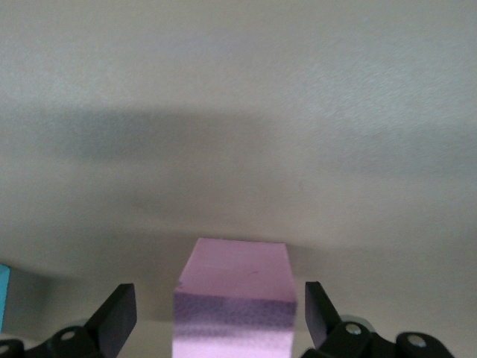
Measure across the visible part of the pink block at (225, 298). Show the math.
True size ≈ 5.8 cm
Edge pixels: (174, 298), (295, 298)
Size in the image = 295 − 174 = 121 px
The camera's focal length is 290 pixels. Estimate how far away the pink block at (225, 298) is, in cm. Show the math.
Depth = focal length × true size ÷ size in the image = 290 × 5.8 ÷ 121 = 13.9 cm
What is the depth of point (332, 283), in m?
0.202
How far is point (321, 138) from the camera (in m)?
0.181
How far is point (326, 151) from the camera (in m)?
0.183
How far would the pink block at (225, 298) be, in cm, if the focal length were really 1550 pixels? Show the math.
Depth = focal length × true size ÷ size in the image = 1550 × 5.8 ÷ 121 = 74.3 cm
